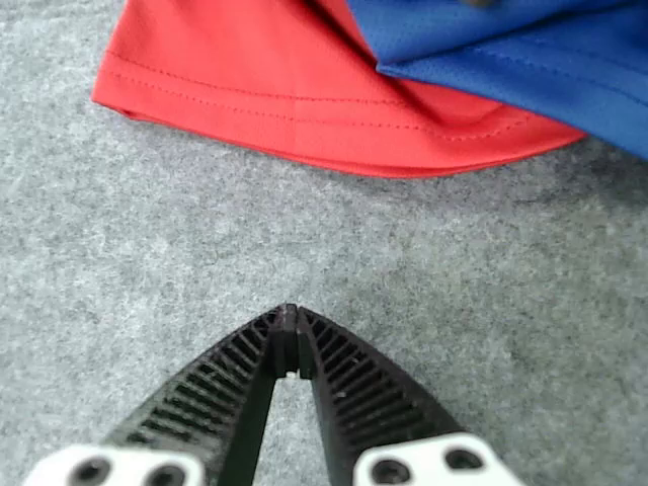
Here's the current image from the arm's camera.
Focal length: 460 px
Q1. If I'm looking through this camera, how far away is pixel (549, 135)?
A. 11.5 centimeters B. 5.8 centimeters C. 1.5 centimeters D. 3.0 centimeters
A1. A

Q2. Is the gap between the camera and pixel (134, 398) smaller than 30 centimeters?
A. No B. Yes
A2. B

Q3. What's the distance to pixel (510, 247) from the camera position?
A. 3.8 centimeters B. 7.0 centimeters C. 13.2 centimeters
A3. C

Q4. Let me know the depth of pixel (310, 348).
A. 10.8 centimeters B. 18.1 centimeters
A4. A

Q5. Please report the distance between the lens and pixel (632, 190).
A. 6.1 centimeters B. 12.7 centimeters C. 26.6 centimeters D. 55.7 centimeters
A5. B

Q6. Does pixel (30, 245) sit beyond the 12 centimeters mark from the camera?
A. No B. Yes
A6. B

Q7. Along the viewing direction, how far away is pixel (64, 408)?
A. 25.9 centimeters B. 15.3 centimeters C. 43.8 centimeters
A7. B

